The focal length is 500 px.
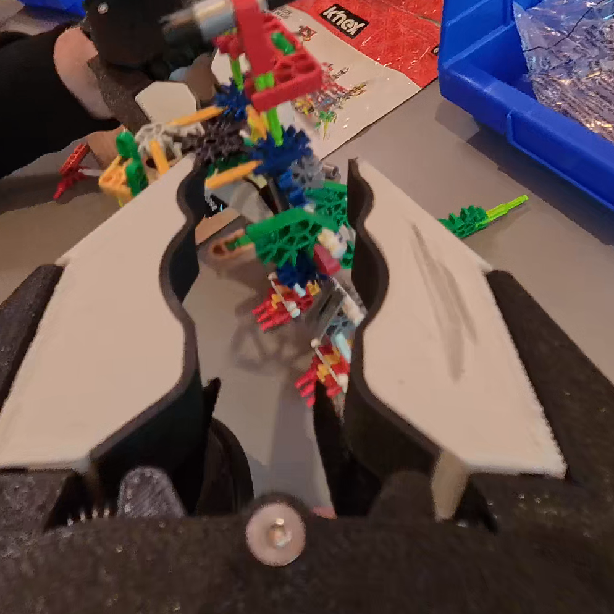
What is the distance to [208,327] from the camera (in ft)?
1.074

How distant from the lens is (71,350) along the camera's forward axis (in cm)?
7.7

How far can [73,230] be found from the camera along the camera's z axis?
40.6 cm

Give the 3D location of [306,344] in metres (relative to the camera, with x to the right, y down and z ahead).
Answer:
(-0.002, 0.019, 0.304)

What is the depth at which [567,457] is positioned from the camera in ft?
0.229

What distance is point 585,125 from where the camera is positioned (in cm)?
28.0

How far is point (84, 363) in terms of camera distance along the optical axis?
0.247 ft

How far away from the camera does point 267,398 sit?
29.6 centimetres

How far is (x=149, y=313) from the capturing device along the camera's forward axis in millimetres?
83

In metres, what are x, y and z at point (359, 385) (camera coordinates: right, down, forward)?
(0.007, 0.010, 0.076)

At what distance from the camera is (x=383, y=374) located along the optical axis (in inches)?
3.04

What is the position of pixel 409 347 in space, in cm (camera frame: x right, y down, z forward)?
(1.6, 0.5, 8.1)
